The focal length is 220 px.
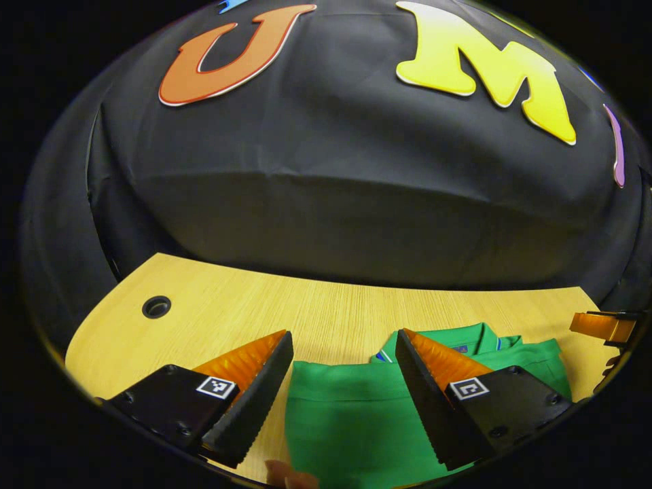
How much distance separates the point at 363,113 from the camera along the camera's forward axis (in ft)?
0.661

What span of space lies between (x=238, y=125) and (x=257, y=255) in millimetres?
214

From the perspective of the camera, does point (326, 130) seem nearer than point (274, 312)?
Yes

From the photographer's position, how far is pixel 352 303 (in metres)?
0.273

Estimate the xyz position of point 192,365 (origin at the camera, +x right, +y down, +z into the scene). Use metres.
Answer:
(-0.150, 0.145, 0.168)

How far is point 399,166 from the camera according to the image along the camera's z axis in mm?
221

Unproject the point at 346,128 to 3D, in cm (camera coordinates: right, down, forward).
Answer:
(1.9, -14.9, 21.2)

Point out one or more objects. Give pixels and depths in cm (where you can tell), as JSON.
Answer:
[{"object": "wooden worktop", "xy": [322, 312], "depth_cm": 25.7}, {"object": "green polo shirt", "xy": [350, 421]}]

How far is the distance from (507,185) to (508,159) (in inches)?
1.53

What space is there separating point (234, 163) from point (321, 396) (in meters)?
0.314

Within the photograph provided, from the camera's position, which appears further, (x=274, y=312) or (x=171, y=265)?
(x=171, y=265)

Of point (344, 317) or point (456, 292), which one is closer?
point (344, 317)

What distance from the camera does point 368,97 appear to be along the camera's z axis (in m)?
0.192

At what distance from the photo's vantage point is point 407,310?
0.845 feet

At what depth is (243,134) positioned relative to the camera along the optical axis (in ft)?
0.757

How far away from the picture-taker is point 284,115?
0.216 metres

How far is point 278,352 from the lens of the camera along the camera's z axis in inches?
4.40

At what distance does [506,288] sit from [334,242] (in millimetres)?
334
